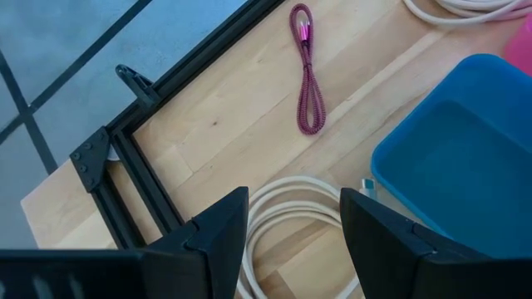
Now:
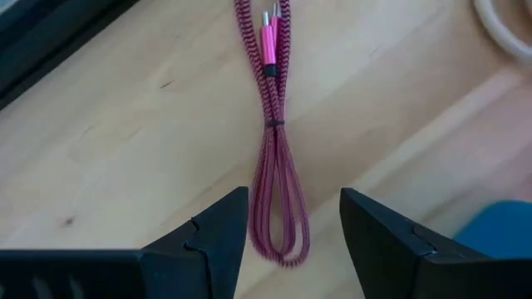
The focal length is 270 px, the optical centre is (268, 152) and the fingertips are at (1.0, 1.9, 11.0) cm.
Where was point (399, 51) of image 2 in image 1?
[369, 32]
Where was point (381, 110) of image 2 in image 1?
[363, 59]
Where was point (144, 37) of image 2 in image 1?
[251, 43]
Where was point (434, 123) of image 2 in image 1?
[393, 62]
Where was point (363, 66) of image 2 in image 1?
[351, 41]
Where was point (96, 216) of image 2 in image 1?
[227, 120]
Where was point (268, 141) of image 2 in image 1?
[305, 74]
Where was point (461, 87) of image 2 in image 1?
[406, 44]
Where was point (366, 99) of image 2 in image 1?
[354, 55]
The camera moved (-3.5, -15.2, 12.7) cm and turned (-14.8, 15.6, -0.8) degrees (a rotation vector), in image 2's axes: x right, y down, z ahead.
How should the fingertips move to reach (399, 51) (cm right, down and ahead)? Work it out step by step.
In image 1: (369, 32)
Lens distortion: small
With the camera's turn undone = (369, 32) rotated by (14.8, -15.6, 0.8) degrees = (303, -51)
Shift in y = -51 - 51 = -102 px
Pixels from centre = -51 - 152 = -203 px
Depth = (focal length * move down - pixels from centre * move ahead) / shift = (270 * (-15.2) - (-203) * 12.7) / (-102) = (-4104 - (-2578.1)) / (-102) = -1525.9 / (-102) = 15.0 cm
Right of the camera = (x - centre x) * depth / focal length = (399 - 268) * 15.0 / 270 = 7.3 cm
Down from the camera = (y - centre y) * depth / focal length = (51 - 152) * 15.0 / 270 = -5.6 cm
Offset = (right, down, depth) - fingertips = (7.3, -5.6, 15.0) - (1.0, 1.9, 11.0) = (6.3, -7.5, 4.0) cm
Between the fingers? no
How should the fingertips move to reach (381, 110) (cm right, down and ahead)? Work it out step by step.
In image 1: (363, 59)
Lens distortion: small
With the camera's turn undone = (363, 59) rotated by (14.8, -15.6, 0.8) degrees = (294, -19)
Shift in y = -19 - 110 = -129 px
Pixels from centre = -19 - 152 = -171 px
Depth = (focal length * move down - pixels from centre * move ahead) / shift = (270 * (-15.2) - (-171) * 12.7) / (-129) = (-4104 - (-2171.7)) / (-129) = -1932.3 / (-129) = 15.0 cm
Right of the camera = (x - centre x) * depth / focal length = (381 - 268) * 15.0 / 270 = 6.3 cm
Down from the camera = (y - centre y) * depth / focal length = (110 - 152) * 15.0 / 270 = -2.3 cm
Offset = (right, down, depth) - fingertips = (6.3, -2.3, 15.0) - (1.0, 1.9, 11.0) = (5.3, -4.2, 4.0) cm
Between the fingers? no
